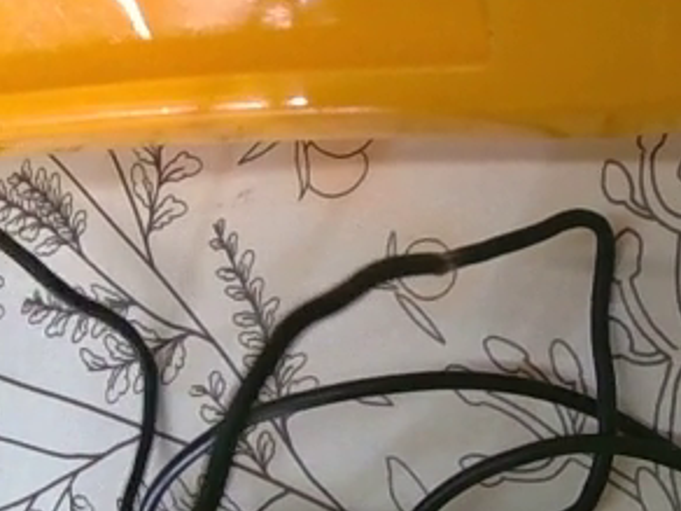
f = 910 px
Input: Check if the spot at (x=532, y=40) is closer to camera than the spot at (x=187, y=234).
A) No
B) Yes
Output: B
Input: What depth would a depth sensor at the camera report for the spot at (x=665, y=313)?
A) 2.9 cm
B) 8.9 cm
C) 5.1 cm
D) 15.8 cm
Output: B
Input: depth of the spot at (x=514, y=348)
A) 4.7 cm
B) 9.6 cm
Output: B
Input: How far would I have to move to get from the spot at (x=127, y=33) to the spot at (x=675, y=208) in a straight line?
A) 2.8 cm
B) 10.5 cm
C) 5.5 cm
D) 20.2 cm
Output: C
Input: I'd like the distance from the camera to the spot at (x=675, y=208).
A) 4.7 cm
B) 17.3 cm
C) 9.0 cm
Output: C
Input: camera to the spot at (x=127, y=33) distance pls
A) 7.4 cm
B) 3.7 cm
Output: A
